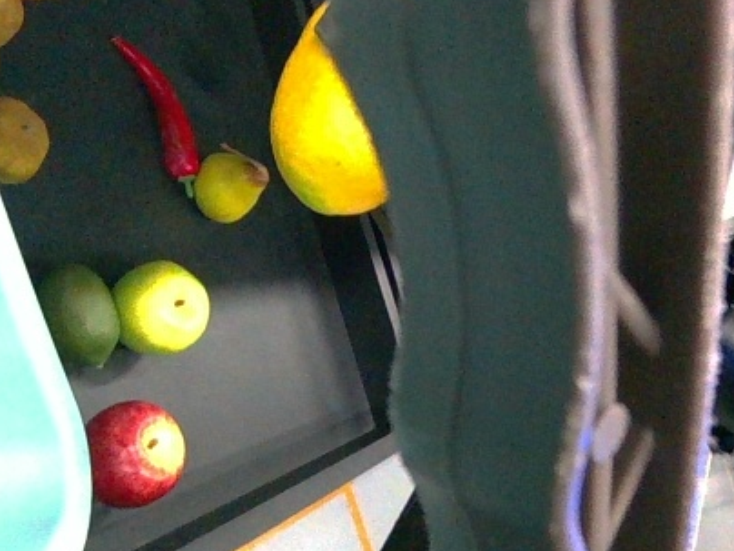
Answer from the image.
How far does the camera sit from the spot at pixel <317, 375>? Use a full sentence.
Looking through the camera, the spot at pixel <317, 375> is about 85.6 cm away.

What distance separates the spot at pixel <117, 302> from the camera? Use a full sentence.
From the look of it, the spot at pixel <117, 302> is 60.1 cm from the camera.

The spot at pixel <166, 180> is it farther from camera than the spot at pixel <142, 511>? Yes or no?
Yes.

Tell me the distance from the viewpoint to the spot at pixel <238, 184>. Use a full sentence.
The spot at pixel <238, 184> is at a depth of 73.8 cm.

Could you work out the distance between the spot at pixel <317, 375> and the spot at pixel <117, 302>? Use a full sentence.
A straight line from the spot at pixel <317, 375> to the spot at pixel <117, 302> would be 30.8 cm long.

